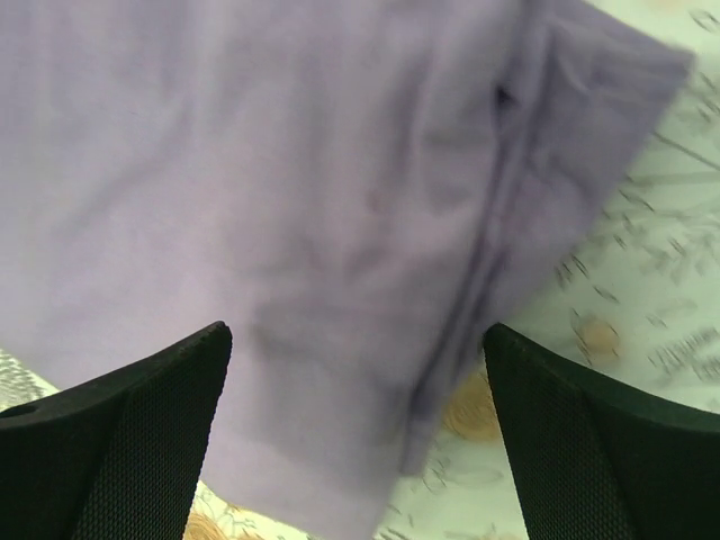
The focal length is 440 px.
Measured from the camera, the closer of the spot at pixel (386, 438) and the spot at pixel (27, 407) is the spot at pixel (27, 407).
In this photo, of the spot at pixel (189, 250) and the spot at pixel (153, 429), the more distant one is the spot at pixel (189, 250).
The estimated depth of the spot at pixel (208, 33) from the camera is 15.0 cm.
The z-distance from the camera to the spot at pixel (141, 224) is 18.9 cm.
The Euclidean distance from the spot at pixel (189, 250) to the spot at pixel (613, 395) measures 15.6 cm.
The picture puts the spot at pixel (613, 395) at a depth of 8.5 cm.
